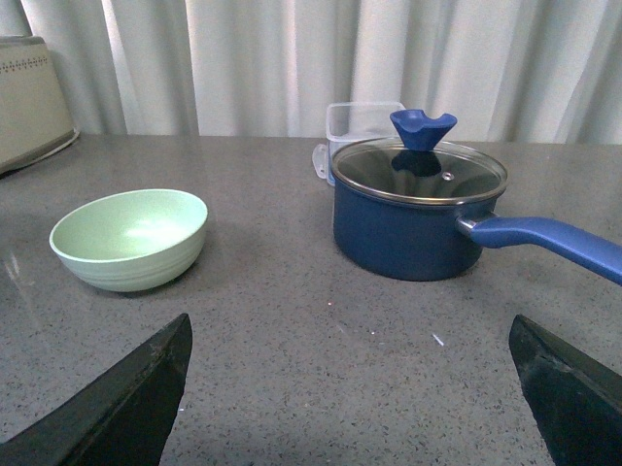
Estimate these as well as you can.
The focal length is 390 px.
I need the approach-axis distance from the fingertips to the pot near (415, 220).
The pot: 8.5 inches.
Based on this wrist cam shot, is the green bowl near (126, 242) left of where the TCP is now? True or false?
True
Looking down the gripper's axis, how far ahead of the tips is the green bowl?
Roughly 10.6 inches ahead of the tips.
What's the lateral misalignment of the pot relative to the jaws?
Maybe 3.1 inches to the right.
